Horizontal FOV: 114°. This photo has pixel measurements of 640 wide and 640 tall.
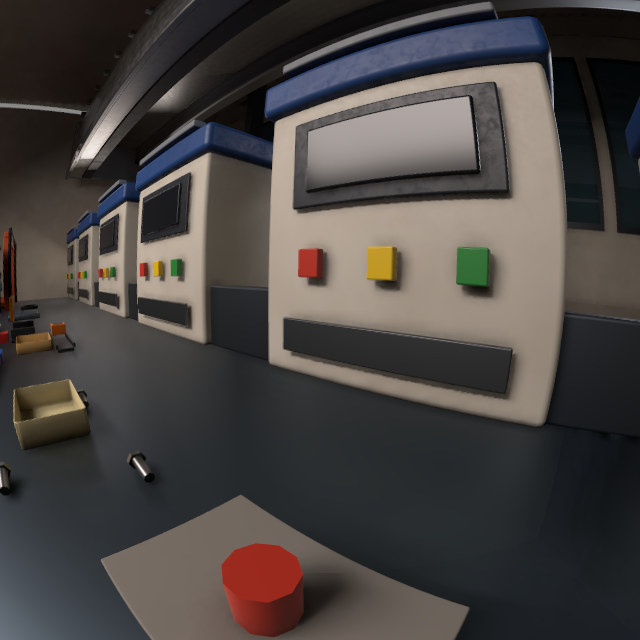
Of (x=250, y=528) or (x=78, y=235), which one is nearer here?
(x=250, y=528)

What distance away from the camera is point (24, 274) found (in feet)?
13.726

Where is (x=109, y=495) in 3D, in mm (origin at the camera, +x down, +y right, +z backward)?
(256, -308, -351)

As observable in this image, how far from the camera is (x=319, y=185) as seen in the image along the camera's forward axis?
0.820 meters

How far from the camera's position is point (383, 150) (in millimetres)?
692

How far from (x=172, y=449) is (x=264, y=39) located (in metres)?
3.876

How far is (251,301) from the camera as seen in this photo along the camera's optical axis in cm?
114.8

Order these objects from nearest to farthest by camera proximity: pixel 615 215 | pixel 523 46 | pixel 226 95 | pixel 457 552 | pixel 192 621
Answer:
pixel 192 621 → pixel 457 552 → pixel 523 46 → pixel 615 215 → pixel 226 95

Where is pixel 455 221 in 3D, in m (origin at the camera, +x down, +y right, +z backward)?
(-0.218, 0.299, -0.646)

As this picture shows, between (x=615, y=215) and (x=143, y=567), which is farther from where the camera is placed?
(x=615, y=215)

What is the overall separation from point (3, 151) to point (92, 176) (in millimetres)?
2107

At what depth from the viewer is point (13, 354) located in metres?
0.940

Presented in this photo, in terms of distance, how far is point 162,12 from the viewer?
167.1 centimetres

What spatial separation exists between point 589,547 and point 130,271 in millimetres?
2543

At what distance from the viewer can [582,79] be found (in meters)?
2.077

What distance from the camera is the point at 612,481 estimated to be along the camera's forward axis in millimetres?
337

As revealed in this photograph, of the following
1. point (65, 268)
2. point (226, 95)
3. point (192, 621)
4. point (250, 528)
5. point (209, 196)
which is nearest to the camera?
point (192, 621)

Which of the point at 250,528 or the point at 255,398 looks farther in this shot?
the point at 255,398

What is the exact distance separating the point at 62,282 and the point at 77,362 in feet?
18.864

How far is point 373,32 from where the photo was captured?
0.629 meters

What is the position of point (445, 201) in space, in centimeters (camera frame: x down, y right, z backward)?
(-26.6, 28.2, -65.3)

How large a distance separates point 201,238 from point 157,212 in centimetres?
45.2

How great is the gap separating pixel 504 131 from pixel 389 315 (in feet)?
1.707
